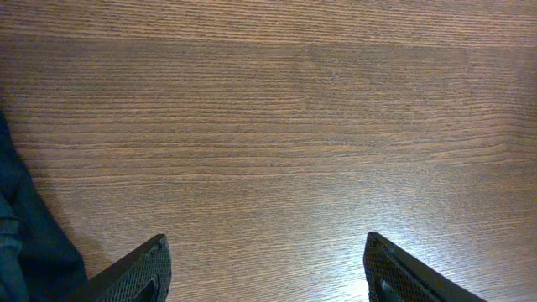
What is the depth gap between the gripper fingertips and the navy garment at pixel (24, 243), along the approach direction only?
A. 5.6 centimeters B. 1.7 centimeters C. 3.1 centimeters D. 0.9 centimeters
A
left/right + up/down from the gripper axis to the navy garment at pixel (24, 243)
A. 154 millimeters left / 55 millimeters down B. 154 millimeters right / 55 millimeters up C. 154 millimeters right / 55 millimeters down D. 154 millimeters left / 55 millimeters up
A
